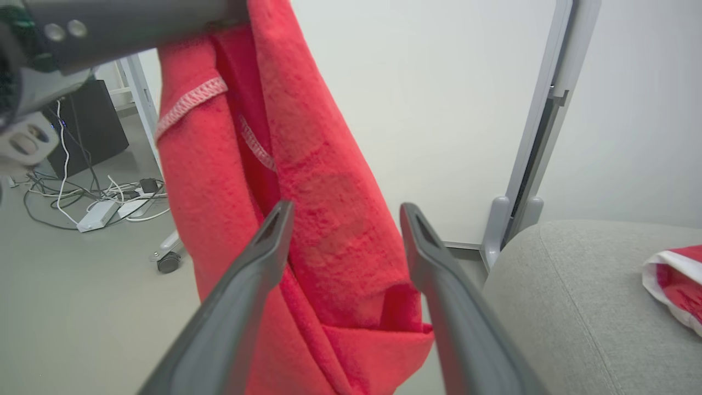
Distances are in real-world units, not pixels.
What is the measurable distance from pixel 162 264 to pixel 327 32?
30.66 inches

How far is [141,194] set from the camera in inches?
45.83

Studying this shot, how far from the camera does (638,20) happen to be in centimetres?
44.8

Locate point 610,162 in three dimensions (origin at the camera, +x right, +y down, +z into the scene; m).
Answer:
(0.594, -0.075, 0.581)

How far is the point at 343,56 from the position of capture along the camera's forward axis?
0.579 meters

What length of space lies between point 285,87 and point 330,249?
2.94 inches

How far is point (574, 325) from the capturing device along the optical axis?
0.898 feet

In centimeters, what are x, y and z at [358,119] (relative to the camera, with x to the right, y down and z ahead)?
(2.3, -18.0, 64.3)

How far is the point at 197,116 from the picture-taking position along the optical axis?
104mm

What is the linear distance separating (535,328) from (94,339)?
903mm

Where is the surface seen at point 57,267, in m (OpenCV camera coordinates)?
(-0.945, 0.237, 0.818)

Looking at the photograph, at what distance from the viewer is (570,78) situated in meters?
0.522

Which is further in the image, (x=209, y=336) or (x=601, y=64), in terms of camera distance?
(x=601, y=64)

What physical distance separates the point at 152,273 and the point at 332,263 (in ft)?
2.976

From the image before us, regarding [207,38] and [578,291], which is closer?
[207,38]

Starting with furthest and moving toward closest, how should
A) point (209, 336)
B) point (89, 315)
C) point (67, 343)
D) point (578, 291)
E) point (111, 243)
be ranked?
point (111, 243) > point (89, 315) > point (67, 343) > point (578, 291) > point (209, 336)

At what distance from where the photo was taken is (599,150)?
576 mm

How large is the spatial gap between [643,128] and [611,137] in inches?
2.40

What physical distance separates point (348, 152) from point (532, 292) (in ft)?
1.193

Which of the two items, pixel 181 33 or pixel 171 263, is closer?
pixel 181 33

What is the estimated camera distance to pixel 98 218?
1011mm

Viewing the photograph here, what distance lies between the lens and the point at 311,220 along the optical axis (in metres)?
0.125

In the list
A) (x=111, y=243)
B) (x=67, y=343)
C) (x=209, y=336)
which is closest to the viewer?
(x=209, y=336)
